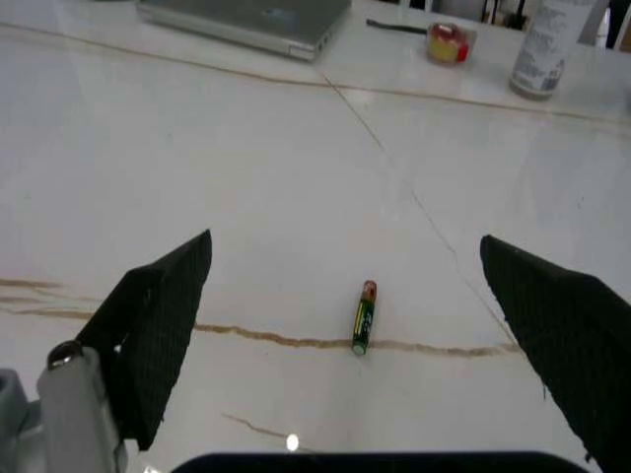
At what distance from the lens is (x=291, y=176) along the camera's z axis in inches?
12.19

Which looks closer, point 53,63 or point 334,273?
point 334,273

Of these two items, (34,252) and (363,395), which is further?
(34,252)

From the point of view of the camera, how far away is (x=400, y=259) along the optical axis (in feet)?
0.843

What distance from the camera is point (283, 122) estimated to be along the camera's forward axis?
360 mm

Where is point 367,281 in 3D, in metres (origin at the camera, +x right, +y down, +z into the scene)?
(0.040, 0.023, 0.232)

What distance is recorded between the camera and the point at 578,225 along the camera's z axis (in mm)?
285

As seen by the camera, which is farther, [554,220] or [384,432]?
[554,220]

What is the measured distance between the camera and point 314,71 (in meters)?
0.431

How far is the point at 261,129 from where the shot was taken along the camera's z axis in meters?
0.352

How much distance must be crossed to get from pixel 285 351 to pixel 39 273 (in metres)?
0.195

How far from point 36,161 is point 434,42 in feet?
1.617

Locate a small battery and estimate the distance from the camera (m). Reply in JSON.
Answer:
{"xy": [362, 315], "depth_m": 0.216}

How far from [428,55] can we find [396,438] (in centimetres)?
42.6

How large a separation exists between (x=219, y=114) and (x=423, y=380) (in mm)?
299

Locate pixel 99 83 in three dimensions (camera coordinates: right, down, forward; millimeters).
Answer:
(-269, -148, 398)

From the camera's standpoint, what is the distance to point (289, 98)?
38.9 centimetres

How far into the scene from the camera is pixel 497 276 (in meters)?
0.108
